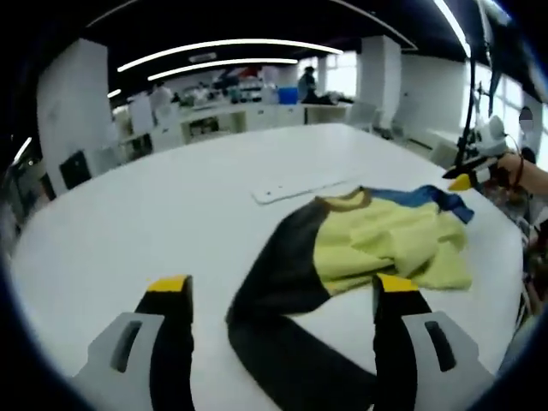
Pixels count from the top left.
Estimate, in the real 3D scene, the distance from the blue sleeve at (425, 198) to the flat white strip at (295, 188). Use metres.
The distance is about 0.318 m.
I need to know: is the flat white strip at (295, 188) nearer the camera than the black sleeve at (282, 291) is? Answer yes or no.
No
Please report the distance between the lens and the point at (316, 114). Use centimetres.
It's 308.7 cm away.
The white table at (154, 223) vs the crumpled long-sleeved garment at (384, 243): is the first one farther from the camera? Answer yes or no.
Yes
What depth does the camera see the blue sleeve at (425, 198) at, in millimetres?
About 333 mm from the camera.
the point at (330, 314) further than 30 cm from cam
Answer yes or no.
No
